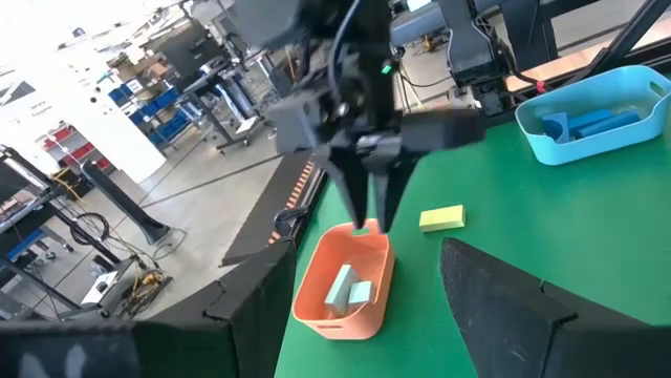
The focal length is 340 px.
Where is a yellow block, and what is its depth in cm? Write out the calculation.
Location: (444, 218)
Edges: (420, 221), (464, 215)
Size in pixels = sqrt((464 - 420)^2 + (221 - 215)^2) = 44 px
Physical size: about 6.2 cm
Distance = focal length * physical size / size in pixels = 340 * 6.2 / 44 = 47.9 cm
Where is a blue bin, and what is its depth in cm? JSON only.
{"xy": [630, 88], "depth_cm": 45.1}
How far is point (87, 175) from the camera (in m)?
3.309
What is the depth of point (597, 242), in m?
0.348
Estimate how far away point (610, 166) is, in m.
0.410
